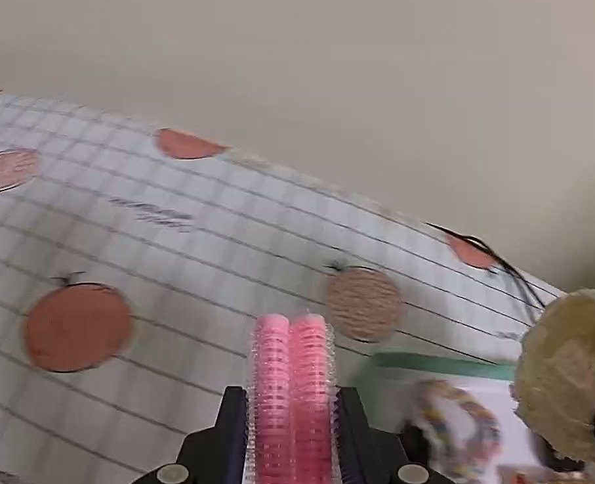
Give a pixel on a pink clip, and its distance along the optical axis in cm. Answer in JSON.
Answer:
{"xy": [294, 476], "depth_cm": 9.5}

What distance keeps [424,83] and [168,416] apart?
344mm

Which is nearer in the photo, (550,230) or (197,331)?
(197,331)

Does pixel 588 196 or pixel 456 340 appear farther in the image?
pixel 588 196

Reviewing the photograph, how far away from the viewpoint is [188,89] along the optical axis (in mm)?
384

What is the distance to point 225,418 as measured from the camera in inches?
3.89

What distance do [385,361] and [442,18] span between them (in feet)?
0.956

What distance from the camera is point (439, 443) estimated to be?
0.731ft

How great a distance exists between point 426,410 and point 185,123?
13.95 inches

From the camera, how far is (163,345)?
0.221m

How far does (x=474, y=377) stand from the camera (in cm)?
25.3

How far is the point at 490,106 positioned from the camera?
34.4 cm

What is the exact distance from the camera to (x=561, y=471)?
0.229 m

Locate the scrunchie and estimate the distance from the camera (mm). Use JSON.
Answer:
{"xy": [591, 371], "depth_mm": 118}

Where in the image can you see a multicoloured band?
[460,423]

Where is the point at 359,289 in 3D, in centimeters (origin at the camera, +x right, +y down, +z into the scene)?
(4.6, 3.5, 29.8)

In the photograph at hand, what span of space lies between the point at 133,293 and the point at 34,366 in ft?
0.258

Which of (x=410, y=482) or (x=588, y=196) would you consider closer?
(x=410, y=482)

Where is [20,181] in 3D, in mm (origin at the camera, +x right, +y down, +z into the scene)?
(-224, -57, 271)

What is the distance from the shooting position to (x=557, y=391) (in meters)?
0.122
